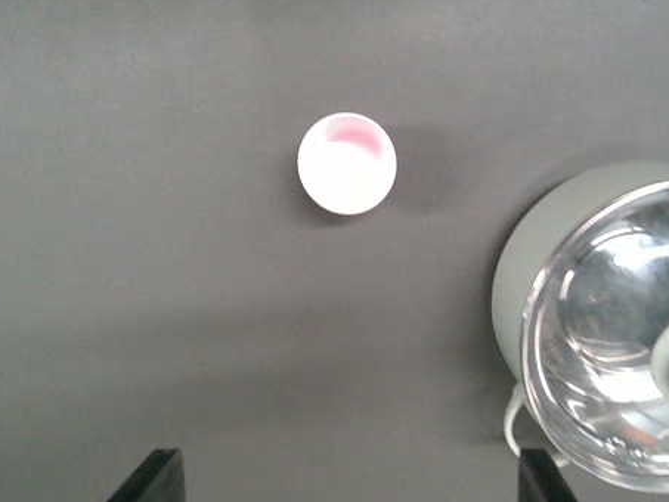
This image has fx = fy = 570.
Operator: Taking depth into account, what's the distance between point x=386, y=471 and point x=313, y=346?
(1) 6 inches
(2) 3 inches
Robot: 1
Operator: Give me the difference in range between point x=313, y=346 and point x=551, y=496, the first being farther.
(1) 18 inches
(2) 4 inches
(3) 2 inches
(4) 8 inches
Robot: 1
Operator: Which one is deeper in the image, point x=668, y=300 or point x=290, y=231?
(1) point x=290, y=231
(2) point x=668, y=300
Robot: 1
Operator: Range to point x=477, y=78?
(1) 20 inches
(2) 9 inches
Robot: 1
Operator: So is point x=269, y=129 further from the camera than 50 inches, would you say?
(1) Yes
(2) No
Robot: 2
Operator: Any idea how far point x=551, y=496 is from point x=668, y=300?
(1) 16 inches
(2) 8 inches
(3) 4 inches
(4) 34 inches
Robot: 1
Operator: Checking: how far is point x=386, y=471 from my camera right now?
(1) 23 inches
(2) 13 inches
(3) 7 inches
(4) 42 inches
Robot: 1
